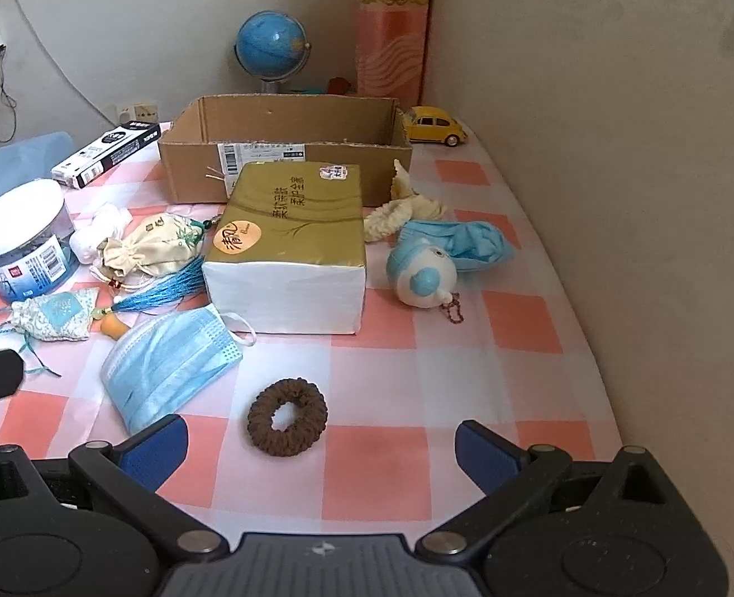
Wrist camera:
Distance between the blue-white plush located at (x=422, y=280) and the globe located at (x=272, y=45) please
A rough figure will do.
1.01 metres

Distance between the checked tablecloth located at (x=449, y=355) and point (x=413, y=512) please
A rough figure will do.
0.11 metres

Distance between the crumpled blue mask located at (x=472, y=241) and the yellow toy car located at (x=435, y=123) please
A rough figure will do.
0.27 metres

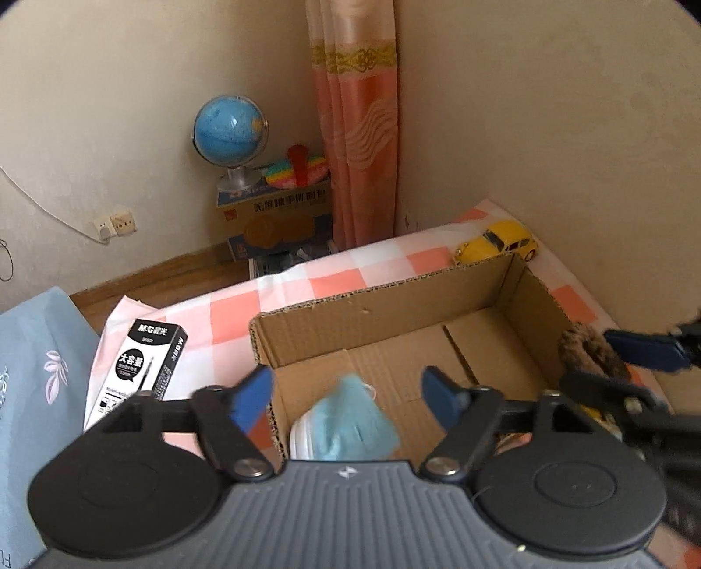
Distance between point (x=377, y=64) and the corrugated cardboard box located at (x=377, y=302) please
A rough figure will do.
0.56 metres

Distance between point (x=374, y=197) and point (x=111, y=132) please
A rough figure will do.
0.86 metres

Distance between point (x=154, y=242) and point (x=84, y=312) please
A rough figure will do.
0.50 metres

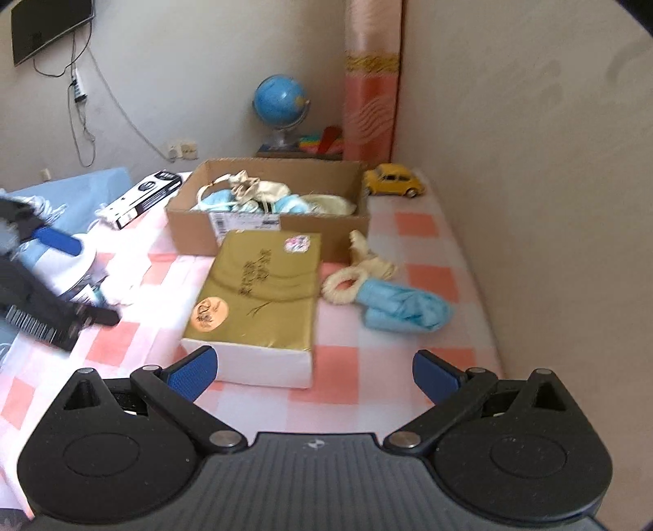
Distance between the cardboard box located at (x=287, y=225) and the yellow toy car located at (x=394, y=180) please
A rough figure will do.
0.23 metres

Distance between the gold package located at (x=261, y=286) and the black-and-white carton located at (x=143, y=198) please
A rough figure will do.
0.35 metres

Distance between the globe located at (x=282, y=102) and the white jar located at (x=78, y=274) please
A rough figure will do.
0.95 metres

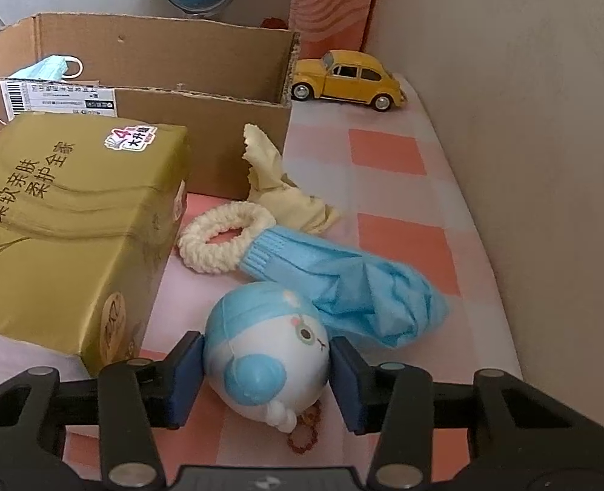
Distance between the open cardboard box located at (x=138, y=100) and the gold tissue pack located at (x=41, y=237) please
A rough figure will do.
0.11 metres

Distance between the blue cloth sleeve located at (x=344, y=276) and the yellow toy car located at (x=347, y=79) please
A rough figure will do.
0.26 metres

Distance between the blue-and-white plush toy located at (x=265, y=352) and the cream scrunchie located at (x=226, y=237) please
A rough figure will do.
0.11 metres

